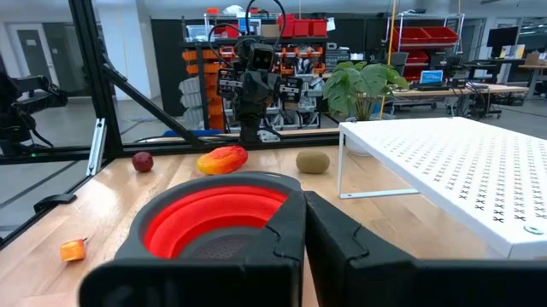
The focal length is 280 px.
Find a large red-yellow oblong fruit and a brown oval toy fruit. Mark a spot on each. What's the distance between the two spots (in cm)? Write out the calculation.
Large red-yellow oblong fruit: at (219, 162), depth ≈ 58.9 cm
Brown oval toy fruit: at (143, 161), depth ≈ 62.1 cm
Difference in the image plane ≈ 17.9 cm
Depth difference = 62.1 - 58.9 = 3.2 cm
Total distance = √(difference in the image plane² + depth difference²) = √(17.9² + 3.2²) = 18.2 cm
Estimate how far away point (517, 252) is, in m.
0.163
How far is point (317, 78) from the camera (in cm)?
236.8
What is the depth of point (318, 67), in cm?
243.8
